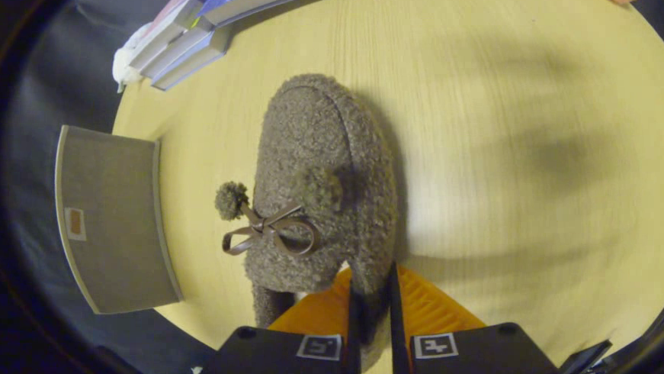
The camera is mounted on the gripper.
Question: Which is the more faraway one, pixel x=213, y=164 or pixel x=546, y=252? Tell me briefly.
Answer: Pixel x=213, y=164 is the more distant one.

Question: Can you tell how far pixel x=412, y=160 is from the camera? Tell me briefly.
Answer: It's roughly 167mm from the lens.

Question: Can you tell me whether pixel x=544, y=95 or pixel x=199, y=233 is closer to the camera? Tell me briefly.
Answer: Pixel x=544, y=95, I think.

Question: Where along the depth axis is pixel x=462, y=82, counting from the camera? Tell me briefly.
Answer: I'd say 151mm.

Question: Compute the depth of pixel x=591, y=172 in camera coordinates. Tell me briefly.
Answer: Looks like 104mm.

